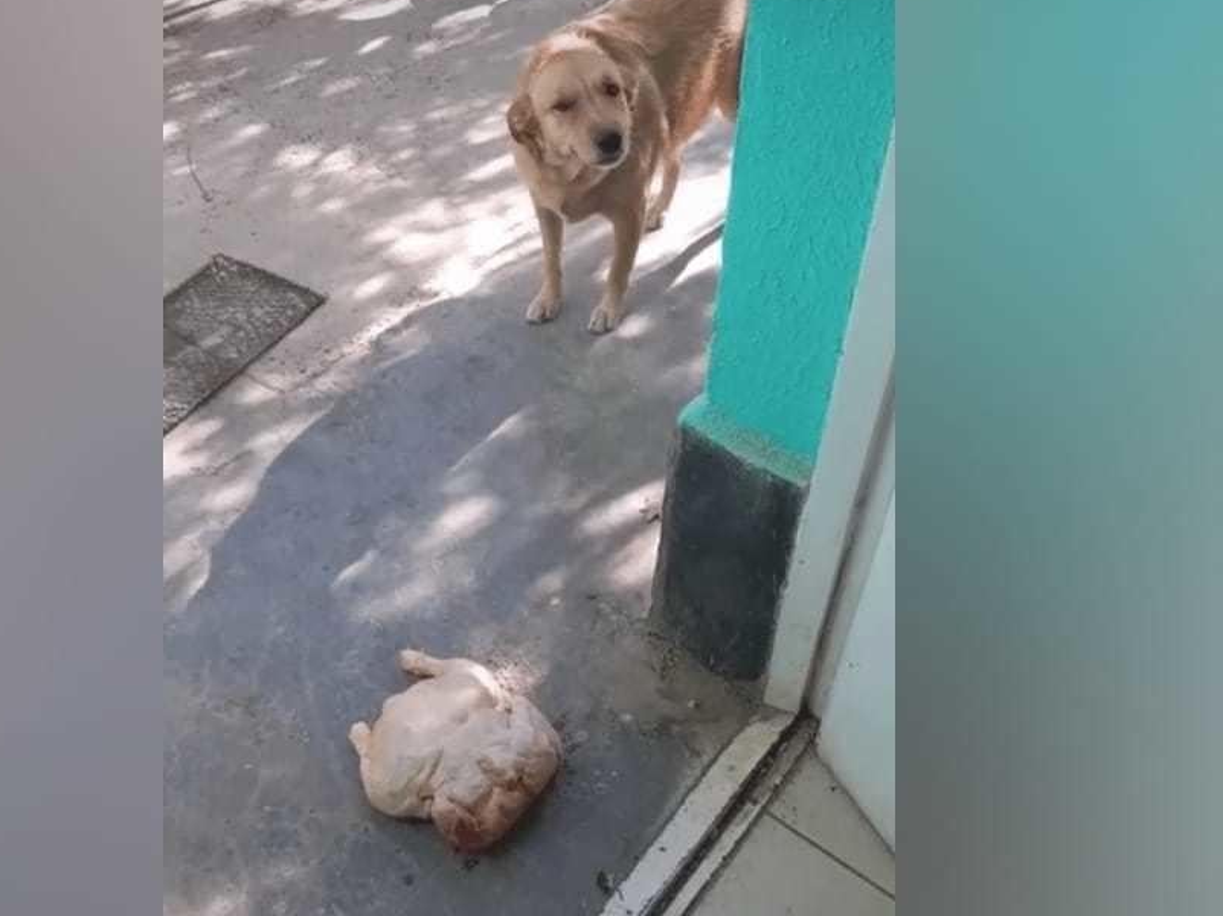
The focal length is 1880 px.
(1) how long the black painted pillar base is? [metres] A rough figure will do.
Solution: 0.3
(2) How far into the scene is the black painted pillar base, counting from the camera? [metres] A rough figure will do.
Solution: 2.4
